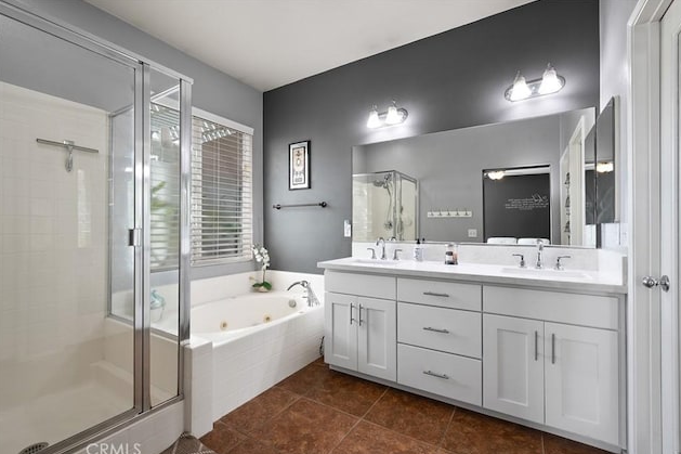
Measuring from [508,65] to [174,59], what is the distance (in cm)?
264

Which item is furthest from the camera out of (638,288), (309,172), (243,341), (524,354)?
(309,172)

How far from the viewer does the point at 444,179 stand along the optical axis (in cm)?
243

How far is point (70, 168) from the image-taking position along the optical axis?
1.90m

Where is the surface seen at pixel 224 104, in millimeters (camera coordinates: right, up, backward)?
(-1132, 1194, -3085)

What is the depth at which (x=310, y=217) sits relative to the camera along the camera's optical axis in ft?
10.5

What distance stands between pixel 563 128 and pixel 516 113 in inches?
12.3

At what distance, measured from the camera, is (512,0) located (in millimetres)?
2151

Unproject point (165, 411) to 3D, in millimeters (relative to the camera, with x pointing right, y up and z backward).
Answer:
(-879, -923, -1575)

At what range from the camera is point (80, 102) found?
6.54 feet

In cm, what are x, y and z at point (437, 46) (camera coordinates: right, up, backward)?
(78, 145, -253)

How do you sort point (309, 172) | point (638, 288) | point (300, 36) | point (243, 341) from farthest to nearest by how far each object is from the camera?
point (309, 172)
point (300, 36)
point (243, 341)
point (638, 288)

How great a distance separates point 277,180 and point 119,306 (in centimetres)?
197

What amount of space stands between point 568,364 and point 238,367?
181 cm

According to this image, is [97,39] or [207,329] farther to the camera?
[207,329]

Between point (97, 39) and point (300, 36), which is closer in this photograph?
point (97, 39)

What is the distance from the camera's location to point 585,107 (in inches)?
78.2

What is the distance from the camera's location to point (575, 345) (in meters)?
1.54

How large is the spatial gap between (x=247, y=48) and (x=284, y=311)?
236 centimetres

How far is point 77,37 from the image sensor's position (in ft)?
4.84

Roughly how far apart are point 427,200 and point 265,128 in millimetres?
2032

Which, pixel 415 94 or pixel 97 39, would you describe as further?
pixel 415 94

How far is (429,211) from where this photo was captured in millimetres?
2488
